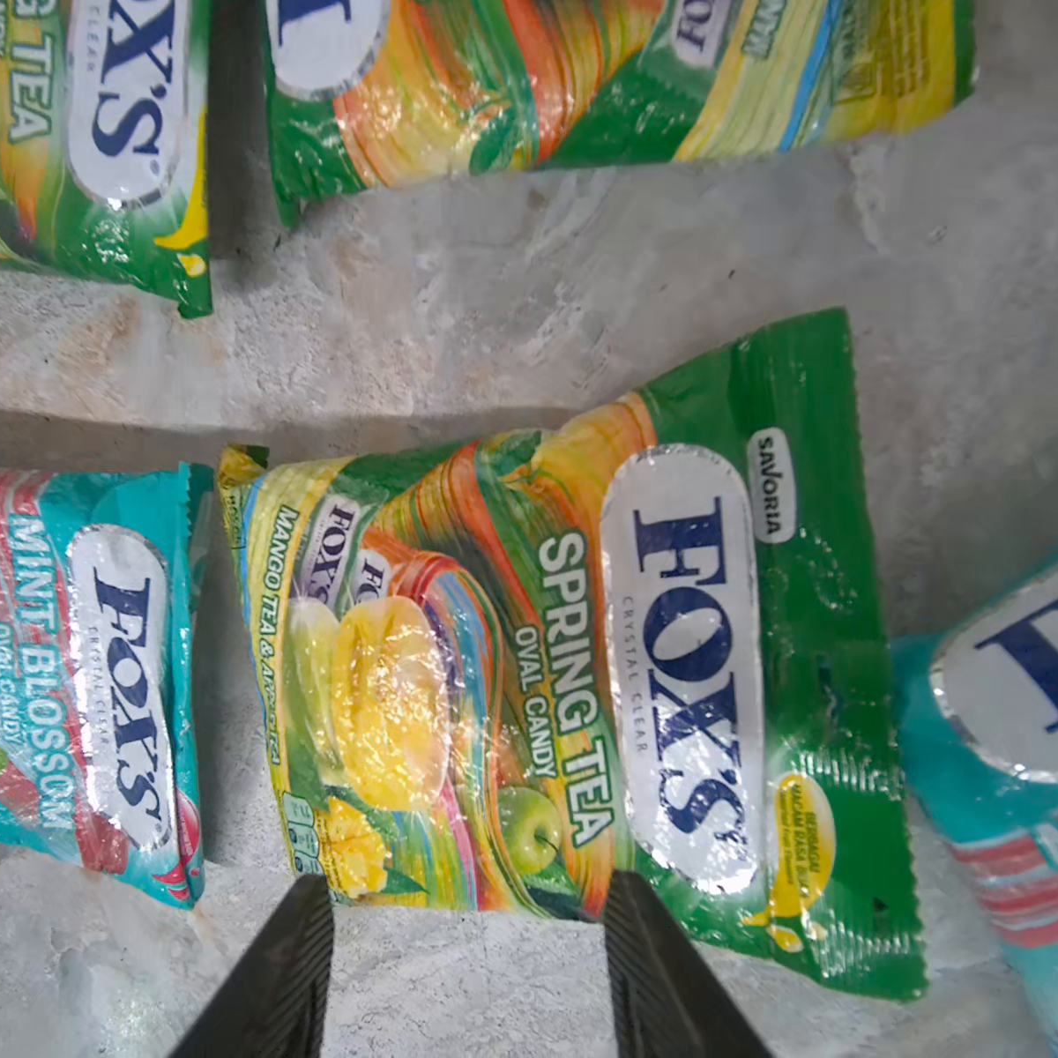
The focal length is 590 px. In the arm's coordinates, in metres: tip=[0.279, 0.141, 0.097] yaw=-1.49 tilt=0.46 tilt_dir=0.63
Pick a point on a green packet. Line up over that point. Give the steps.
Green packet: at (564, 686)
Going straight down, the gripper lands at: (508, 779)
Offset right in the image: about 0.012 m
Offset up in the image: about 0.021 m
Image right, in the arm's axes = (cos(yaw), sin(yaw)) = (cos(-1.49), sin(-1.49)) = (0.081, -0.997)
Image up, in the arm's axes = (-sin(yaw), cos(yaw)) = (0.997, 0.081)
Move = offset right * image right + offset up * image up = 0.012 * (0.081, -0.997) + 0.021 * (0.997, 0.081) = (0.022, -0.010) m
New position = tip + move = (0.279, 0.141) + (0.022, -0.010) = (0.301, 0.131) m
Distance to move = sqrt(0.022^2 + (-0.010)^2) = 0.024 m
Already lined up (within 0.02 m)? 0.024 >= 0.02, so no
